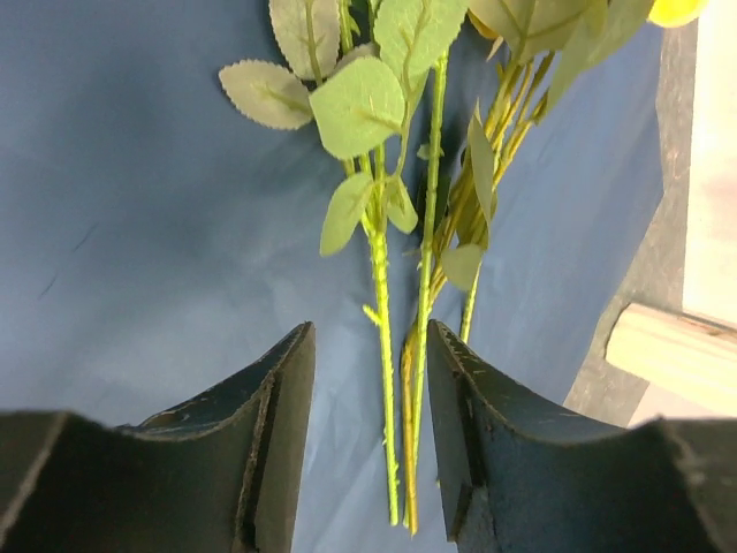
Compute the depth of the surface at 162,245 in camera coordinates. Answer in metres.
0.145 m or so.

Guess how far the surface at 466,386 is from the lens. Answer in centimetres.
9.3 cm, roughly.

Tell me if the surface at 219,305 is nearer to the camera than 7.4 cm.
no

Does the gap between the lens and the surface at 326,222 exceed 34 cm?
no

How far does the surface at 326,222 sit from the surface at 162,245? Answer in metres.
About 0.054 m, straight-line.

